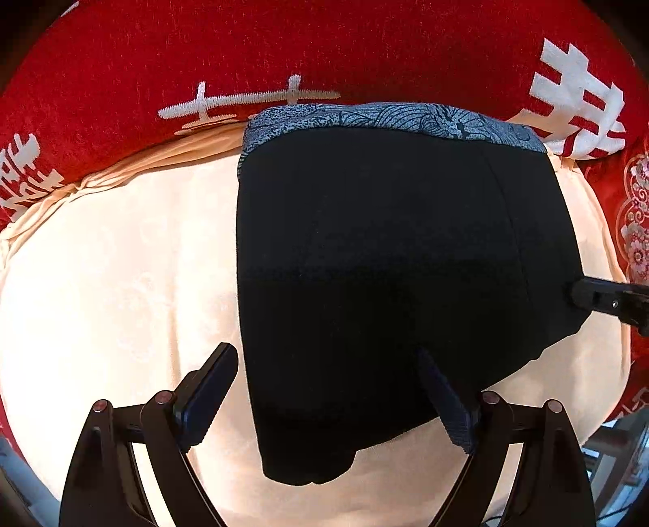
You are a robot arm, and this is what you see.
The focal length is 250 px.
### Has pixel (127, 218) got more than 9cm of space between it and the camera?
Yes.

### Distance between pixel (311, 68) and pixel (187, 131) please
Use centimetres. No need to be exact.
15cm.

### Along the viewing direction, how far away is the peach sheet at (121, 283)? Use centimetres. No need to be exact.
20cm.

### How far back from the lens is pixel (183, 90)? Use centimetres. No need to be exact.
16cm.

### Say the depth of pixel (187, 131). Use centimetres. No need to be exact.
21cm.

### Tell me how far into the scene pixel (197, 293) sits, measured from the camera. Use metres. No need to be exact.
0.21m.

